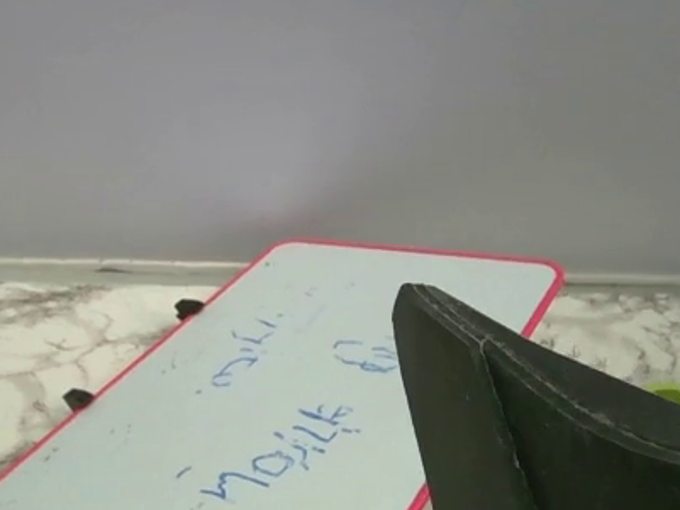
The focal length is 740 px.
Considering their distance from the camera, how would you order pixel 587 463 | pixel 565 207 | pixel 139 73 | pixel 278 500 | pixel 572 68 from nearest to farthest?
pixel 587 463 < pixel 278 500 < pixel 139 73 < pixel 572 68 < pixel 565 207

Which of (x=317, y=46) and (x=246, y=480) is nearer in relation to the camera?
(x=246, y=480)

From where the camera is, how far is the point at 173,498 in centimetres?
47.7

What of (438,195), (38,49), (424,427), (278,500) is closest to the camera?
(424,427)

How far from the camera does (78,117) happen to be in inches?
25.71

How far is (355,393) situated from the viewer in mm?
544

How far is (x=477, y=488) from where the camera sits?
0.377ft

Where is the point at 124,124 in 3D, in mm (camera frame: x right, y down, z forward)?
(-204, -124, 670)

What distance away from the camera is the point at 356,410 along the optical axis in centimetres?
52.8

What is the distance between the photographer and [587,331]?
88.3cm

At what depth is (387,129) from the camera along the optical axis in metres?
0.754

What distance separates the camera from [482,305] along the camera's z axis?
61.9 centimetres

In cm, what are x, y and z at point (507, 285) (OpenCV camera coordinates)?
(13.3, 2.4, 63.6)

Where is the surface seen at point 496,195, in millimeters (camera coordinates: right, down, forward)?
(167, -67, 853)

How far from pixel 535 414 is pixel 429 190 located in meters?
0.736

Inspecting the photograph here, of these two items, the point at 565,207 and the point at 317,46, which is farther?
the point at 565,207

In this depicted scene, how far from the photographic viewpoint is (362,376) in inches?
22.13

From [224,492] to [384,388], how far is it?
0.138 metres

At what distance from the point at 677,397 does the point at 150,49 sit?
0.573m

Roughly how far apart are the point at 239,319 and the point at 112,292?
0.157 m

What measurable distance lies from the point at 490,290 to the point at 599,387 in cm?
53.4

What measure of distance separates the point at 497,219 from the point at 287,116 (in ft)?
0.972
